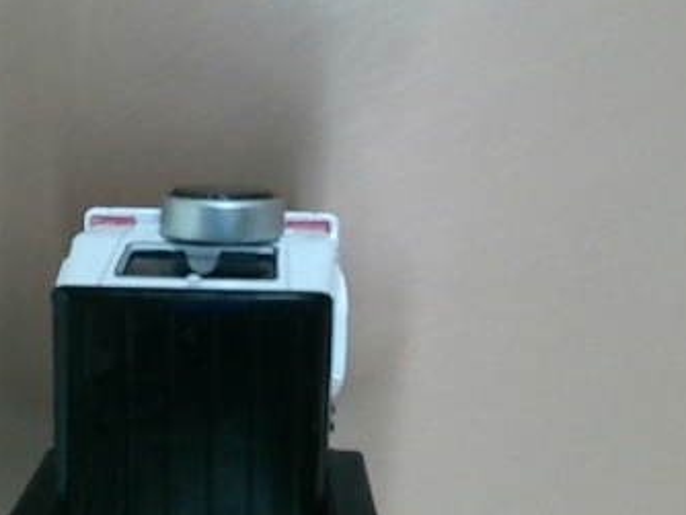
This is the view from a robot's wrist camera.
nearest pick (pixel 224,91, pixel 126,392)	pixel 126,392
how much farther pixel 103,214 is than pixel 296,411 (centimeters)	2
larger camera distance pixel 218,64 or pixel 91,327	pixel 218,64
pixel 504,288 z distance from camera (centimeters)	20
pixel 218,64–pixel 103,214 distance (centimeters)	5
